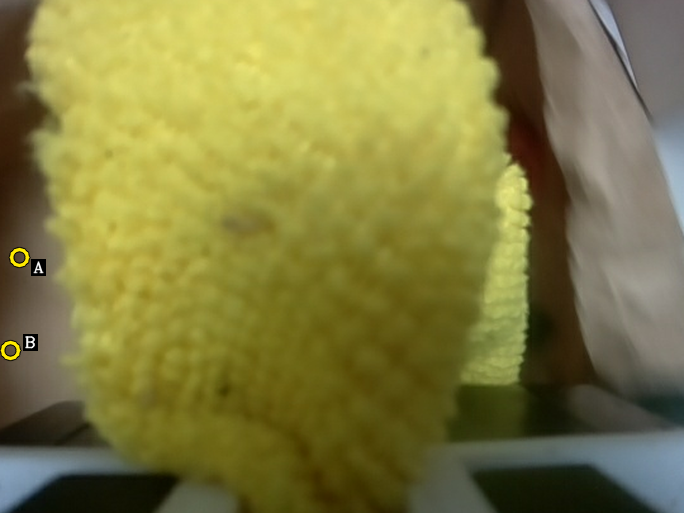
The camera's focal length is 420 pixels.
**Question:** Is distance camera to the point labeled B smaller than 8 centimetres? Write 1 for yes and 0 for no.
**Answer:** 0

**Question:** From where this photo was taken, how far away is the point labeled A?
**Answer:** 16.6 centimetres.

